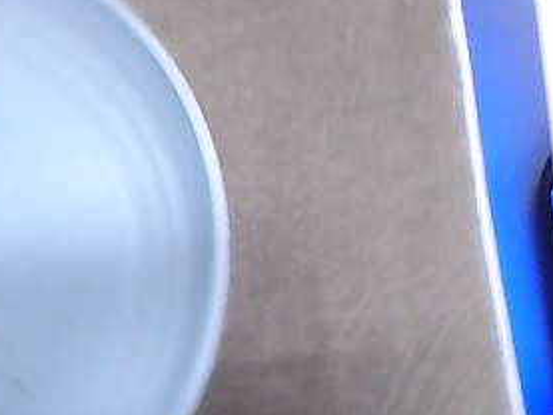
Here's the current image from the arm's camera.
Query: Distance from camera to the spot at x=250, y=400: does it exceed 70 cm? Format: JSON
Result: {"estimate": false}
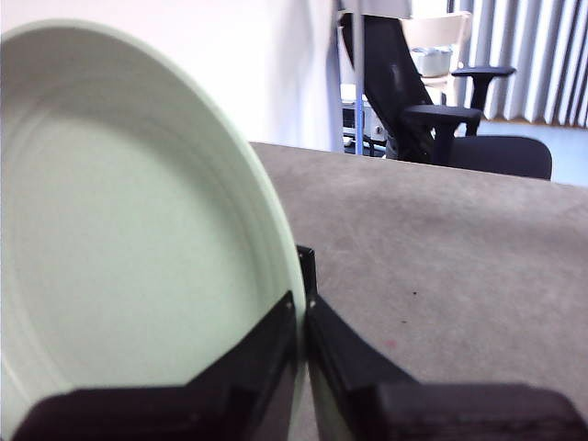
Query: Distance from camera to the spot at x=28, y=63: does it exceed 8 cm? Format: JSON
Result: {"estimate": true}
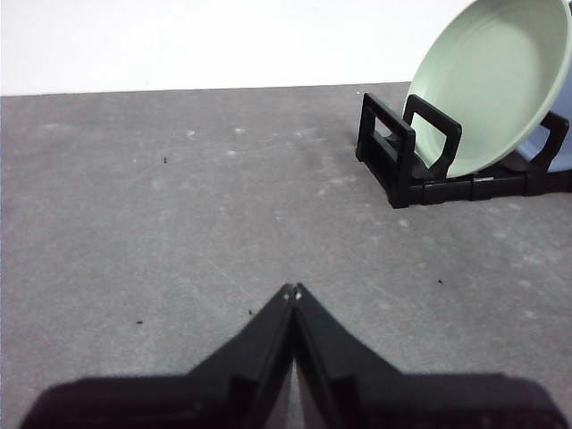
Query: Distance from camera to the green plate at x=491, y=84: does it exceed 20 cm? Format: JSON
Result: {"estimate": true}
